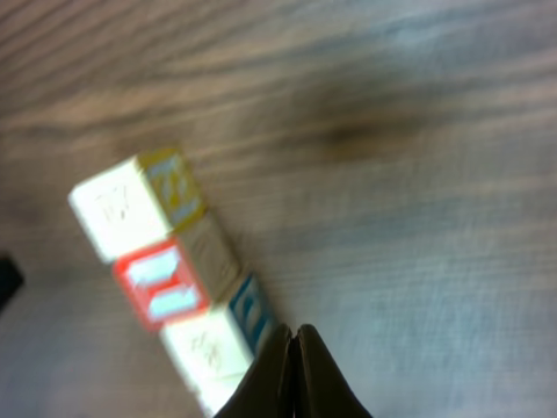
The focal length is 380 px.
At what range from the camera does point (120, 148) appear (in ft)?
0.53

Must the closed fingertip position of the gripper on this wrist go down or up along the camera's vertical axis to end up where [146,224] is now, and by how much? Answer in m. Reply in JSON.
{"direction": "up", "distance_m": 0.029}

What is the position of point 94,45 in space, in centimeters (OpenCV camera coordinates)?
(-7.3, -6.5, 15.2)

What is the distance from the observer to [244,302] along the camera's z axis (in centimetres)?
15.1

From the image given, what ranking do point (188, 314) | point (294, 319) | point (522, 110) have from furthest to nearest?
1. point (294, 319)
2. point (188, 314)
3. point (522, 110)

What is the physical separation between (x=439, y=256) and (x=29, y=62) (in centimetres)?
18.6

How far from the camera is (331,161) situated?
0.14 metres

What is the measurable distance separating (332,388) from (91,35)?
0.513 feet

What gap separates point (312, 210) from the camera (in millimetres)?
148

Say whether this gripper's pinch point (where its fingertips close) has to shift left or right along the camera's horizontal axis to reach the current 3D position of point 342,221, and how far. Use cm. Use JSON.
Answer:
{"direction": "right", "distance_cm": 2.2}

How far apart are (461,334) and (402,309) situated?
2.5 centimetres

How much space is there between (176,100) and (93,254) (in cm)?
8.7

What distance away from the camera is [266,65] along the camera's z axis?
137 mm

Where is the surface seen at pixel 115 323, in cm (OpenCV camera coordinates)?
(-8.2, 5.8, 19.2)

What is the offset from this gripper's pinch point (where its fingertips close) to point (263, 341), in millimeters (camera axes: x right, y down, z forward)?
(-9, 20, 59)

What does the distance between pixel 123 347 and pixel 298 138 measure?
0.14 meters

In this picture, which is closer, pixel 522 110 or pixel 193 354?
pixel 522 110

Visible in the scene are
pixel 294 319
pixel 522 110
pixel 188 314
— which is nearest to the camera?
pixel 522 110

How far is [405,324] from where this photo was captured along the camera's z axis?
0.15 m

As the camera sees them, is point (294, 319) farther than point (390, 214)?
Yes

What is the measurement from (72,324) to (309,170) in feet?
0.50

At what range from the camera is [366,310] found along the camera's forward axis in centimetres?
15.5

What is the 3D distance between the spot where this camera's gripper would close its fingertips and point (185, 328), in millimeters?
63

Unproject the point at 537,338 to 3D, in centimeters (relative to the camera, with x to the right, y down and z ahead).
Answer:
(10.0, 5.0, 14.0)

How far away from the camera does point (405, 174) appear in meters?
0.14

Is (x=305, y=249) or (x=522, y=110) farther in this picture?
(x=305, y=249)

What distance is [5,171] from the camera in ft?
0.60
